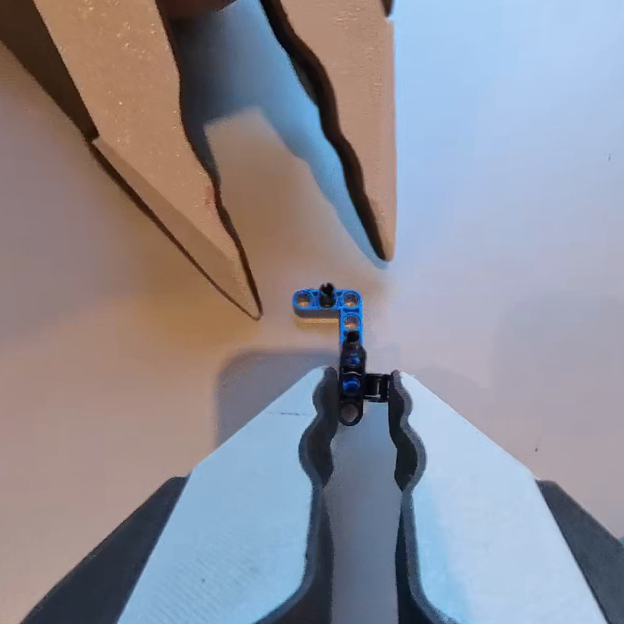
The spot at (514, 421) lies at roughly one hundred seventy-one millimetres from the camera.
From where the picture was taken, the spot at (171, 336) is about one hundred eighty-seven millimetres away.
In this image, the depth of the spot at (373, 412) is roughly one hundred seventy-four millimetres.
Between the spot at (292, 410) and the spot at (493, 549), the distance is fifty-five millimetres.
